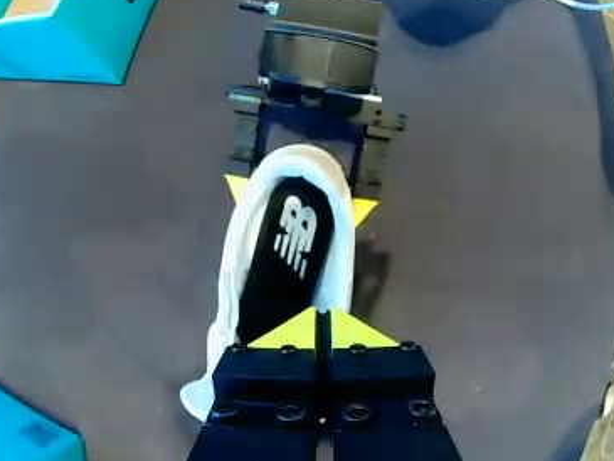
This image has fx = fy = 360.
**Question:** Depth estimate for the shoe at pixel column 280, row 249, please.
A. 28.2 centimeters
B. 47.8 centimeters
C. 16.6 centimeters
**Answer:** A

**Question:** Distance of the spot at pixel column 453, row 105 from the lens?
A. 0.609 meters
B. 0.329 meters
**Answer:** B

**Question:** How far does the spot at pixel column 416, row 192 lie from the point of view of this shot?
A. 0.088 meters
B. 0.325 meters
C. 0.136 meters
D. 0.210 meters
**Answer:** B

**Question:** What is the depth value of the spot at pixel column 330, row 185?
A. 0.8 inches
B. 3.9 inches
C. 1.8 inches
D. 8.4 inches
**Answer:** D

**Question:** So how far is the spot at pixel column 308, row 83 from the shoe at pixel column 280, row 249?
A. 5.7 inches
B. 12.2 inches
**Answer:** A

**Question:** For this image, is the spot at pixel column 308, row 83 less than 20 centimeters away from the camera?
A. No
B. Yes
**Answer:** B

